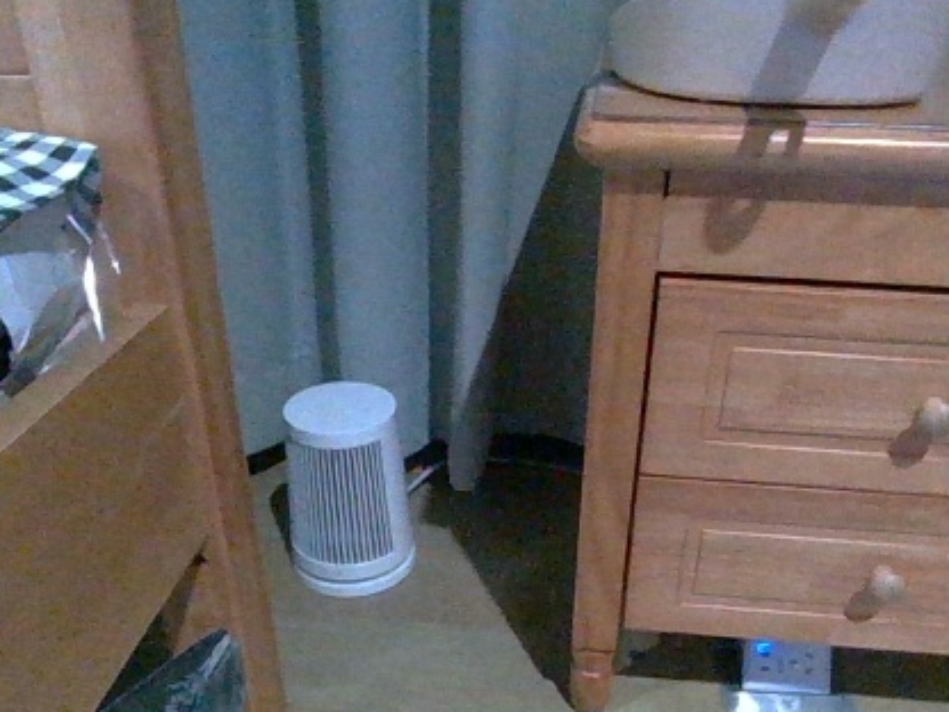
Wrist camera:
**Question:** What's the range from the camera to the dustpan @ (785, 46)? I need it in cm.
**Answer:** 52.6 cm

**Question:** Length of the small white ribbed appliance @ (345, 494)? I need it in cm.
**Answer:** 22.0 cm

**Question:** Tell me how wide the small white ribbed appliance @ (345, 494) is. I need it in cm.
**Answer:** 11.4 cm

